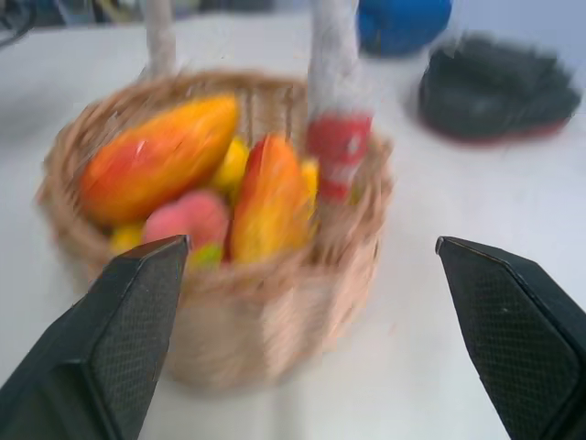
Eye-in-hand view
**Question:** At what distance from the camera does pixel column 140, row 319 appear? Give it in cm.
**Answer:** 7.0

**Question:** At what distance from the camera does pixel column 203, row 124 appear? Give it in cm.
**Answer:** 21.9

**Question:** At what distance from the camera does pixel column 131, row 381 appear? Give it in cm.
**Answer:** 6.5

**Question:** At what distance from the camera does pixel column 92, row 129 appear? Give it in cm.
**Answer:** 21.4

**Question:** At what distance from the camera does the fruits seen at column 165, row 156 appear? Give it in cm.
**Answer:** 20.3

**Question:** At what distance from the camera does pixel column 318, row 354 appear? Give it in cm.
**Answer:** 21.9

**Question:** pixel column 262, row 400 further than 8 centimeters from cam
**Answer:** yes

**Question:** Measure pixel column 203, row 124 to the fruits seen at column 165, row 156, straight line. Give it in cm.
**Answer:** 3.2

